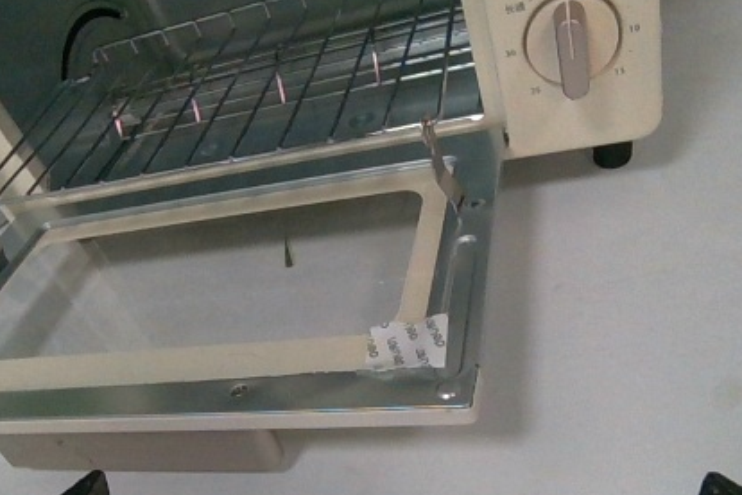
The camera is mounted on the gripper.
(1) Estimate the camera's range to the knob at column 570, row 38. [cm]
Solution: 26.7 centimeters
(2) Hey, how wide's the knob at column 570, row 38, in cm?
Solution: 3.7 centimeters
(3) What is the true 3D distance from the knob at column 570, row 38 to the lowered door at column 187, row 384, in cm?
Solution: 19.3 centimeters
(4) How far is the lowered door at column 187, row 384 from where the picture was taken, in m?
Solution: 0.264 meters
